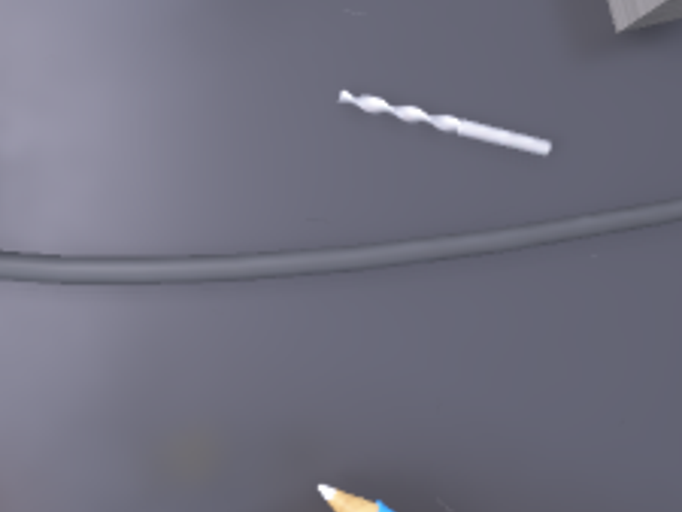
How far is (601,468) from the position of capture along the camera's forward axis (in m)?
0.254

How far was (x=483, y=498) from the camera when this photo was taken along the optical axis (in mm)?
246

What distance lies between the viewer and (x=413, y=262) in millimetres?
243

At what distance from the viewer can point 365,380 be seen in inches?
9.54

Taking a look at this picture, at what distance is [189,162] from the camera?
0.239 metres

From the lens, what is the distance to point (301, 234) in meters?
0.243
